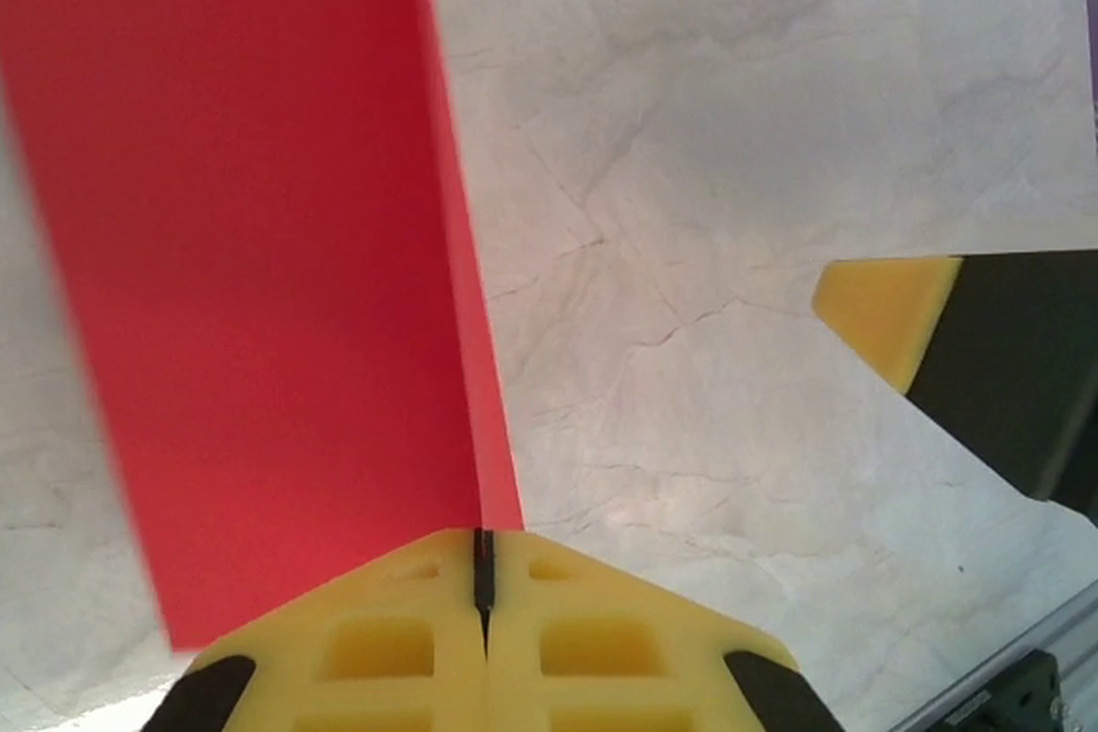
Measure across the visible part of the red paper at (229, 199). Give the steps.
Real size ≈ 13.1 cm
Edge pixels: (53, 252), (451, 134)
Apparent size = √((451 - 53)² + (252 - 134)²) = 415 px
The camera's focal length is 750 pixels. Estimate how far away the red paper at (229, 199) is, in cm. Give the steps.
Distance from the camera = focal length · real size / apparent size = 750 · 13.1 / 415 = 23.7 cm
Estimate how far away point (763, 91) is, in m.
0.356
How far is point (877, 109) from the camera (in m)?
0.404
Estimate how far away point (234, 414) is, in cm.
22.0
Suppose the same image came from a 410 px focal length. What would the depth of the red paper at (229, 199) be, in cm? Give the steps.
Distance from the camera = focal length · real size / apparent size = 410 · 13.1 / 415 = 12.9 cm
